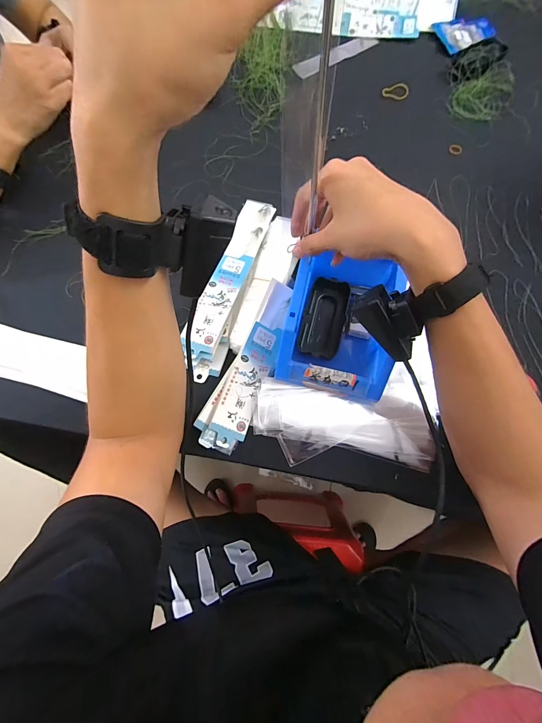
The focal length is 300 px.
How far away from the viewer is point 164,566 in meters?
0.485

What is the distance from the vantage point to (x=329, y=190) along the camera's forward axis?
10.55 inches

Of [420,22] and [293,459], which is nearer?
[293,459]

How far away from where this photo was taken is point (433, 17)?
67.3cm

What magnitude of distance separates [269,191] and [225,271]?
0.192 meters

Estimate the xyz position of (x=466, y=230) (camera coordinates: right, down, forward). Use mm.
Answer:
(316, -212, 487)

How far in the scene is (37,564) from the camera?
184 mm

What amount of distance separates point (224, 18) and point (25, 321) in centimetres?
47.0

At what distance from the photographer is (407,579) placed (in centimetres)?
49.6

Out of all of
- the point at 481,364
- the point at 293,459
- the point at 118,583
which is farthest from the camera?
the point at 293,459

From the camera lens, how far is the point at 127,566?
19.7cm

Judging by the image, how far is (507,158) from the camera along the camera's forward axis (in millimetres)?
538

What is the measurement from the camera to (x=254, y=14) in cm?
13.1

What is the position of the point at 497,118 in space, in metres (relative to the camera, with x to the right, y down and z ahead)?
(0.433, -0.464, 0.574)

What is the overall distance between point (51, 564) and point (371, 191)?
13.44 inches

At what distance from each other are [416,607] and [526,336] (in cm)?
44.9

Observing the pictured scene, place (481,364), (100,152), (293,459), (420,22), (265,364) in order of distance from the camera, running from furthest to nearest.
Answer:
(420,22) → (265,364) → (293,459) → (481,364) → (100,152)

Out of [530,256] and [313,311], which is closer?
[313,311]

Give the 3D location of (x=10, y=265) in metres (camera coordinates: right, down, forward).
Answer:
(-0.394, -0.145, 0.455)

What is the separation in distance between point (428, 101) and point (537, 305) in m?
0.465

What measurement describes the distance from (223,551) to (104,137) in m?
0.558

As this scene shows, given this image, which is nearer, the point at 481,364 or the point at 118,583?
the point at 118,583

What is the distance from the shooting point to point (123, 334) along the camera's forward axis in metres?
0.219
